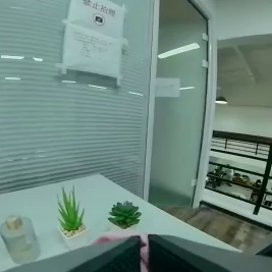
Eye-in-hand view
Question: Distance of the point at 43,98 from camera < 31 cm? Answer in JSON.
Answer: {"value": false}

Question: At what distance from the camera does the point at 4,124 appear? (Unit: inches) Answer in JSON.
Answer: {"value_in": 20}

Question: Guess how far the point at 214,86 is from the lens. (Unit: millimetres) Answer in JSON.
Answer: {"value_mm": 1647}

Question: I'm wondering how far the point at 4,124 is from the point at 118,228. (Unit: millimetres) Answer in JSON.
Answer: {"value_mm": 599}

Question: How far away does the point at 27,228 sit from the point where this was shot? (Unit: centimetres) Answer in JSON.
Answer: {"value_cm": 22}

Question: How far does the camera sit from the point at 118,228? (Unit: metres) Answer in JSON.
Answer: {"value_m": 0.28}

